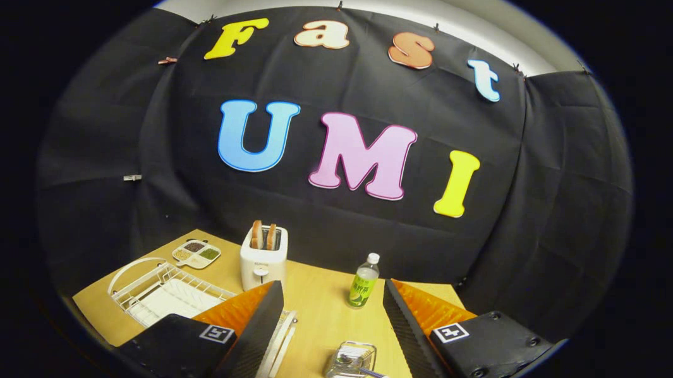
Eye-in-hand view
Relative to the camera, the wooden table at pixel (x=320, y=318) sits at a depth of 17 in.
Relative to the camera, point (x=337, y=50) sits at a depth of 26 in.
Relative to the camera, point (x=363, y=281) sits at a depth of 18 in.
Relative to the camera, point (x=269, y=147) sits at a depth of 28 in.
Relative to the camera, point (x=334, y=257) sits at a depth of 30 in.
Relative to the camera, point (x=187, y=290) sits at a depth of 15 in.
